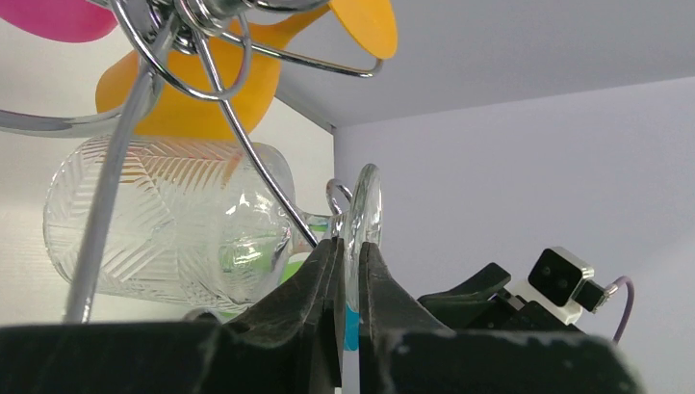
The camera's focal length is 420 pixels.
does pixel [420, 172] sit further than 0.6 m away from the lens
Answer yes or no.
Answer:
Yes
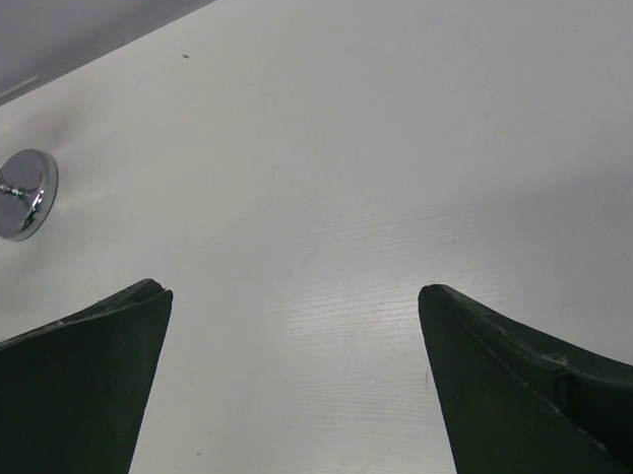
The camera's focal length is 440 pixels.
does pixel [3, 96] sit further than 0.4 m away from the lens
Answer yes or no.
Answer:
Yes
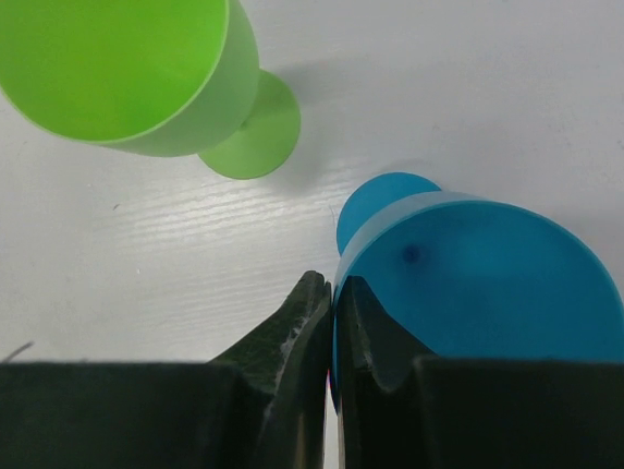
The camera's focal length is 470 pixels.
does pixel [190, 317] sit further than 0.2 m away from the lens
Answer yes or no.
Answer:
Yes
